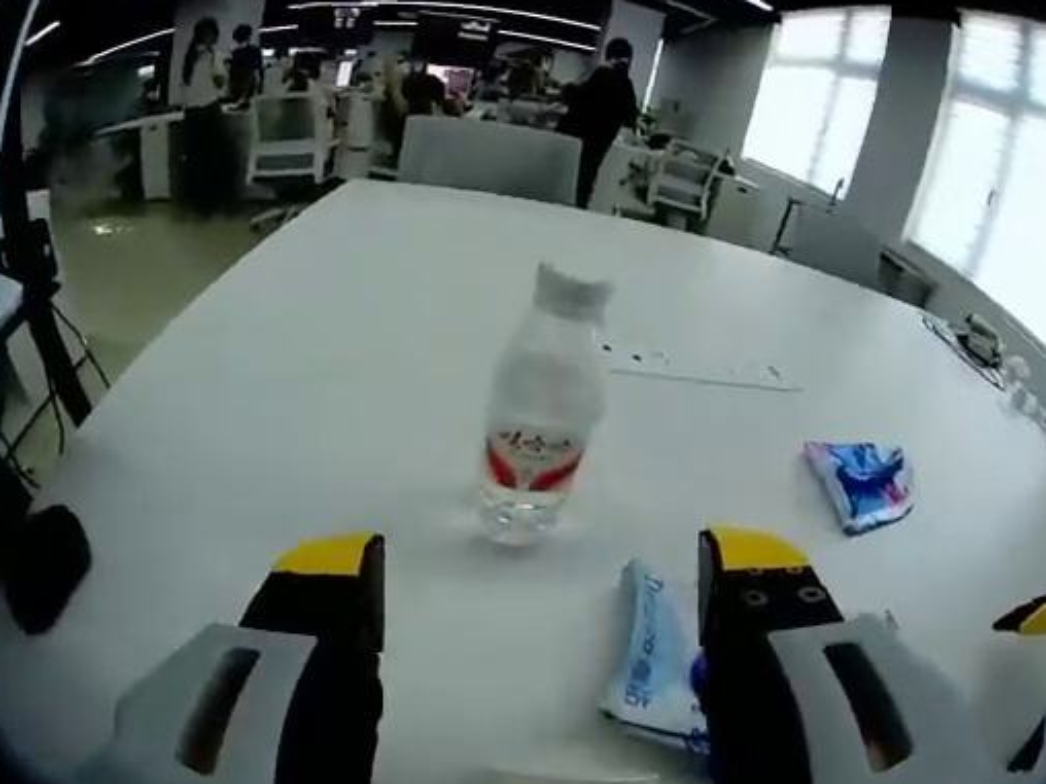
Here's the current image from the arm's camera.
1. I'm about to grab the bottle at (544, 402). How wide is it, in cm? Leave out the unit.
4.7
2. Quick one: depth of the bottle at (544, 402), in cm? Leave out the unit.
18.2
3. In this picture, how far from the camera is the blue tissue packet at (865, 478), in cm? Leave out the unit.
31.4
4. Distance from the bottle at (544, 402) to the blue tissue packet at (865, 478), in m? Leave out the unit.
0.348
